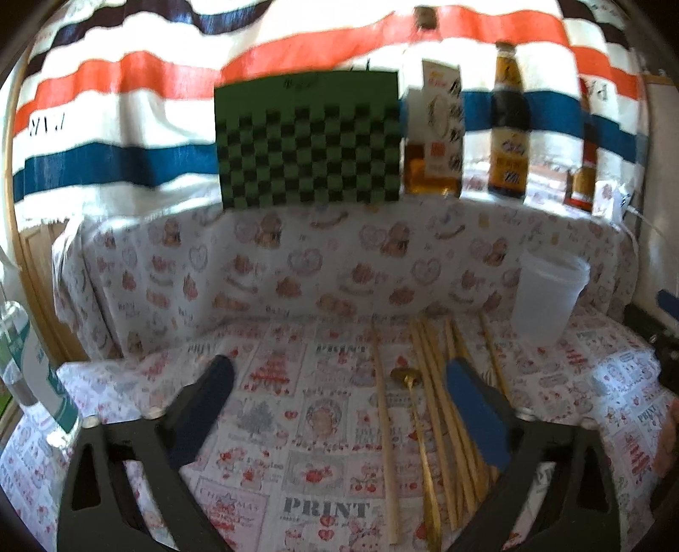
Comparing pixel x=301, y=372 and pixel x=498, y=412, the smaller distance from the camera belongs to pixel x=498, y=412.
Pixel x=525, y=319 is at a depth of 0.252 m.
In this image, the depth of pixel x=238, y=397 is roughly 0.206 m.
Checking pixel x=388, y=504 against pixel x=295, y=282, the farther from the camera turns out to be pixel x=295, y=282.
